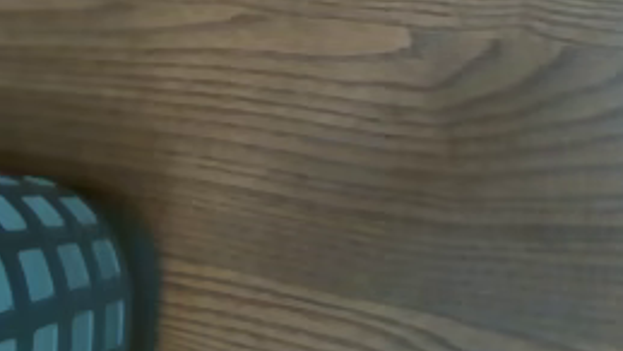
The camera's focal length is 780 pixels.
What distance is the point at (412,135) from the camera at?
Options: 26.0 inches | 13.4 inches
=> 13.4 inches
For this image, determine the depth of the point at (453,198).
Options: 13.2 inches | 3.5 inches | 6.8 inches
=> 13.2 inches
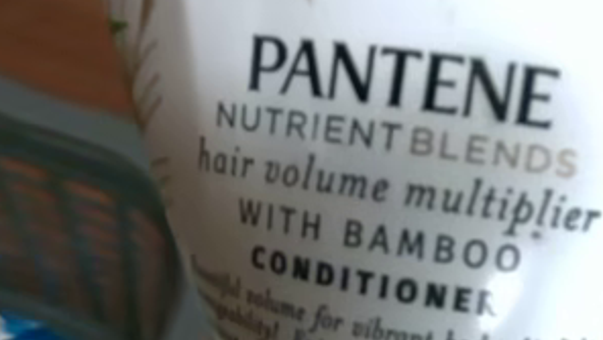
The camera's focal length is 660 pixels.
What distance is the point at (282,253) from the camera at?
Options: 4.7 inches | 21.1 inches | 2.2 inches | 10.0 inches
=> 2.2 inches
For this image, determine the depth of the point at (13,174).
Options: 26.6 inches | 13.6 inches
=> 13.6 inches
